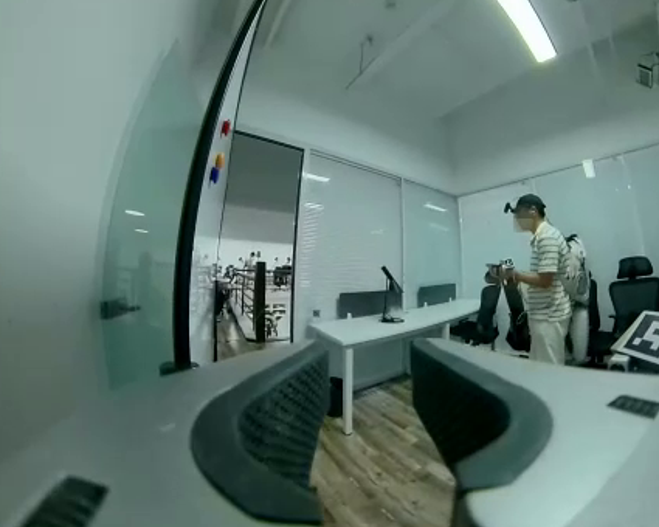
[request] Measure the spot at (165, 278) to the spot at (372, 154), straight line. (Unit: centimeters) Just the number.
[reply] 224
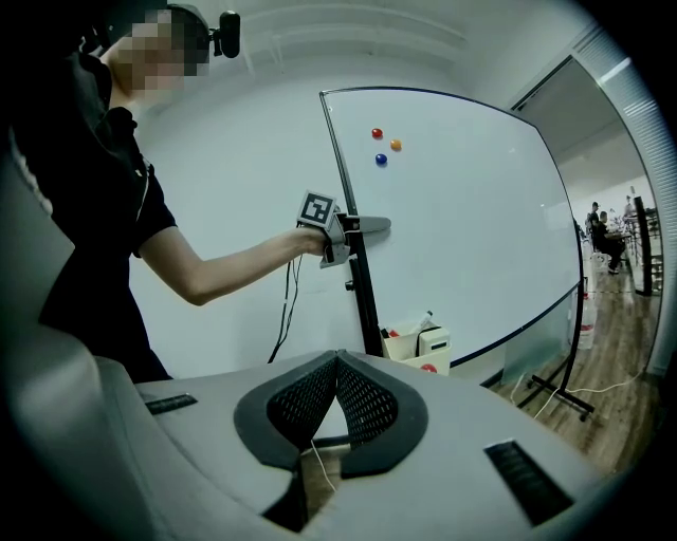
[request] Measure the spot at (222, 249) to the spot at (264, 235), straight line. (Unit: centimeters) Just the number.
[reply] 25
